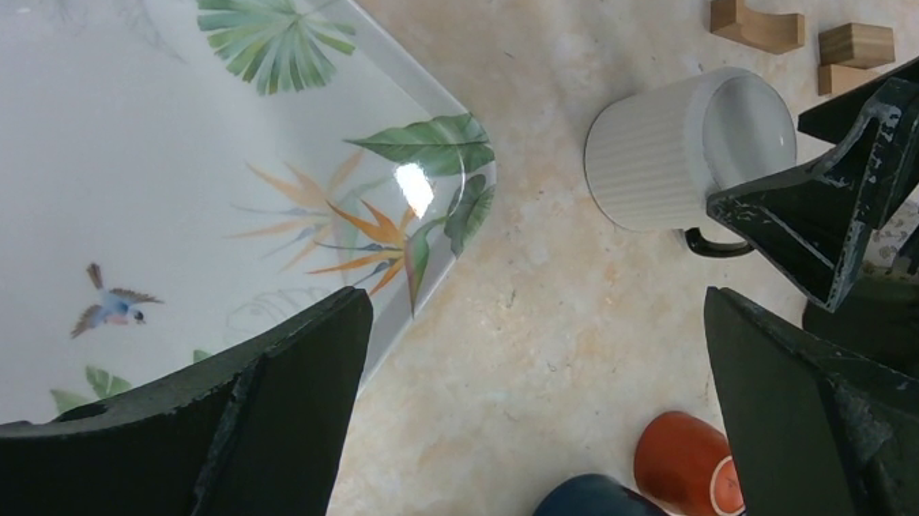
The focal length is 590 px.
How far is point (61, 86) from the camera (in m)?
0.243
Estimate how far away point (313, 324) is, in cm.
11.4
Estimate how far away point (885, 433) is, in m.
0.073
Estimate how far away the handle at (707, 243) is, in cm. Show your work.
Physical size ≈ 4.2 cm
Opposite edges: (684, 237), (743, 254)
Size in pixels = √((743 − 684)² + (254 − 237)²) = 61 px
Depth = focal length × physical size ÷ size in pixels = 590 × 4.2 ÷ 61 = 40.6 cm
